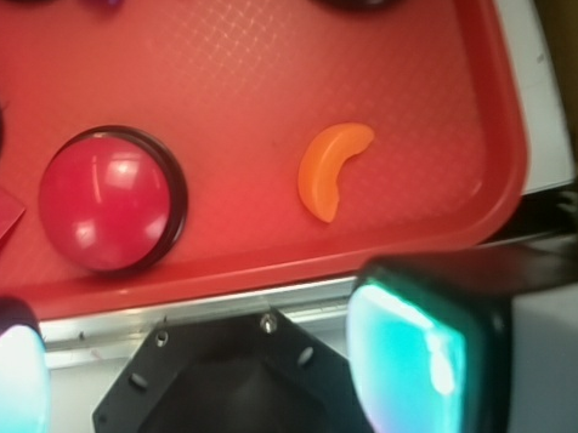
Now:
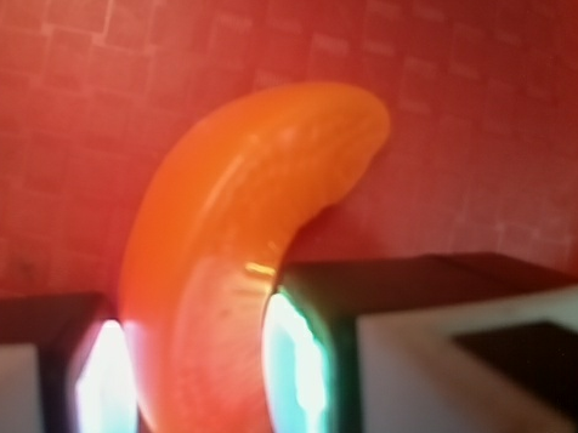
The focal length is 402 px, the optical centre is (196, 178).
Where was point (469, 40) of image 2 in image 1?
[417, 135]
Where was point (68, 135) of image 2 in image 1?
[297, 118]
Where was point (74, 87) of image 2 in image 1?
[303, 107]
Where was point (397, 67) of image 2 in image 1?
[391, 135]
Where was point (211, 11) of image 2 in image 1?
[345, 101]
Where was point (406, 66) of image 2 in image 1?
[393, 135]
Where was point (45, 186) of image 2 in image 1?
[286, 129]
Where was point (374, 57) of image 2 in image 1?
[385, 130]
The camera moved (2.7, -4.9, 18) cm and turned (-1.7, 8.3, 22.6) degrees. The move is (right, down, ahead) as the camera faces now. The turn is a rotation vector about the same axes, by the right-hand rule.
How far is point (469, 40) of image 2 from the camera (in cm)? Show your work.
Same point in image 1: (417, 135)
Lens distortion: too large to triangulate
Estimated depth ≈ 7.0 cm
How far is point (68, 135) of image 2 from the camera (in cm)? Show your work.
Same point in image 1: (297, 118)
Lens distortion: small
Corrected for the turn = (297, 118) rotated by (1.7, -8.3, -22.6) degrees = (206, 85)
Disparity in x = 206 - 68 = 138 px
Pixels from centre = 206 - 196 = 10 px
Depth = (focal length × move right - pixels from centre × move ahead) / disparity = (402 × 2.7 - 10 × 18) / 138 = (1085.4 - 180) / 138 = 905.4 / 138 = 6.6 cm
